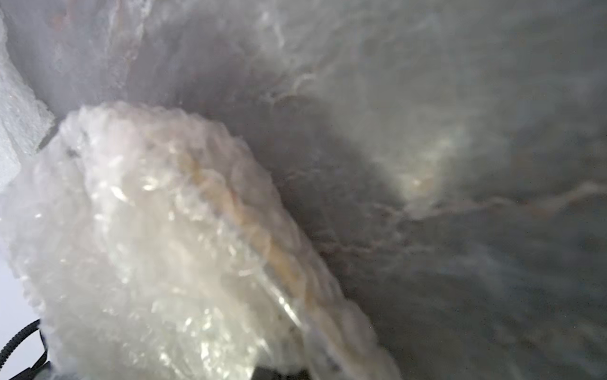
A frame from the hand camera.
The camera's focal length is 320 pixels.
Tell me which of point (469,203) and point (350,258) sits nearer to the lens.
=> point (469,203)
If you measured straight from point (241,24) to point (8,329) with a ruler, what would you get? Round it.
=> about 26 inches
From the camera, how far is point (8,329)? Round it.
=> about 18 inches
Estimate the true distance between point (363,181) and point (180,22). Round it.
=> about 2 inches
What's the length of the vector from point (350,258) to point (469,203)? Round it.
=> about 1 inch
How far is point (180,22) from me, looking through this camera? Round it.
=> about 3 inches
